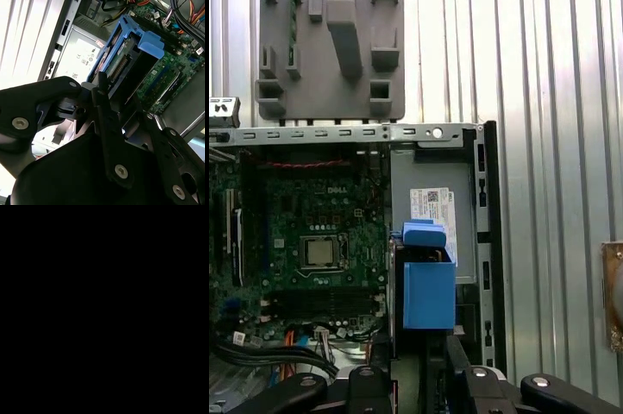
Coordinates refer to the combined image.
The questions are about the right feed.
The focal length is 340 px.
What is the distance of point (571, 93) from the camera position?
1.707 ft

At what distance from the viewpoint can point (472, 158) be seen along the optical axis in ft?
1.088

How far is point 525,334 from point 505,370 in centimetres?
19.5

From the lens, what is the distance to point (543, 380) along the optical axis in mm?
107

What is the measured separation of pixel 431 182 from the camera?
1.095ft

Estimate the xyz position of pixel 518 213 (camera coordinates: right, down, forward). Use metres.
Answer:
(0.148, 0.011, 0.503)

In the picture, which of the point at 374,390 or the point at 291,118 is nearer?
the point at 374,390

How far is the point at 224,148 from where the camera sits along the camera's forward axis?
32.3 centimetres

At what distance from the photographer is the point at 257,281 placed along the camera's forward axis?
0.444 metres

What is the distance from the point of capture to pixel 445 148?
1.074 feet

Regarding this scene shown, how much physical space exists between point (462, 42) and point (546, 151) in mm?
204

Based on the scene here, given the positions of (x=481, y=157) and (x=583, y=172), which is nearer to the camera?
(x=481, y=157)

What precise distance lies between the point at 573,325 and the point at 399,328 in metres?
0.454

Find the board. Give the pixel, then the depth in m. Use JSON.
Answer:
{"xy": [311, 241], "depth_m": 0.452}

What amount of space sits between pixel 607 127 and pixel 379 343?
518mm

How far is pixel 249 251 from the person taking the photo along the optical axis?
392 mm

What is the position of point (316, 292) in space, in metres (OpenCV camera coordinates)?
(-0.133, 0.114, 0.450)

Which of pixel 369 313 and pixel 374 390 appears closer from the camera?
pixel 374 390

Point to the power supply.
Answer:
(432,216)
